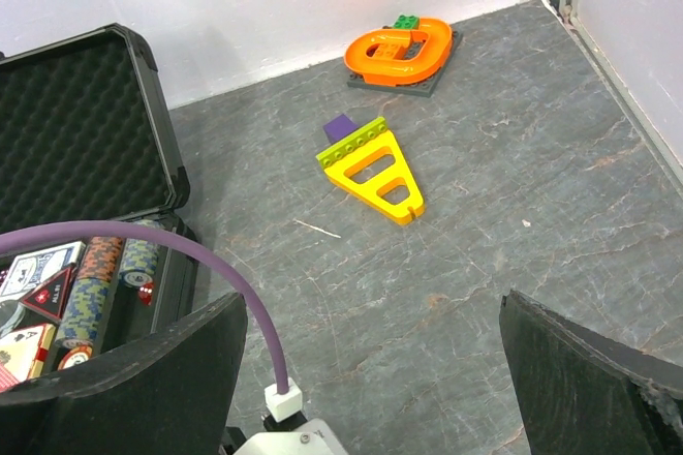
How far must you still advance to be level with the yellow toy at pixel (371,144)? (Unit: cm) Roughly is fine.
about 36 centimeters

